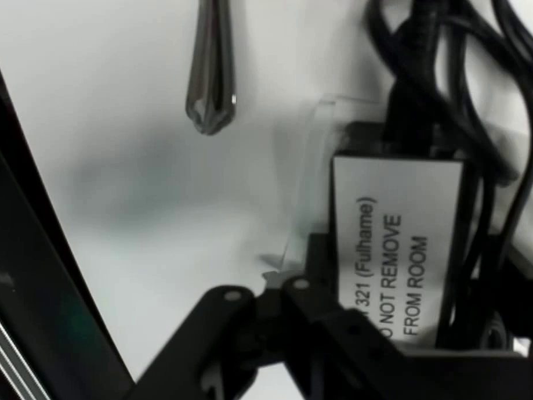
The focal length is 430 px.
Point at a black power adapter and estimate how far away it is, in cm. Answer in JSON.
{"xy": [399, 204], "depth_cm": 14.4}
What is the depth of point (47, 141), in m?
0.178
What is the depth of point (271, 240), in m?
0.186
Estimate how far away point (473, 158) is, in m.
0.148
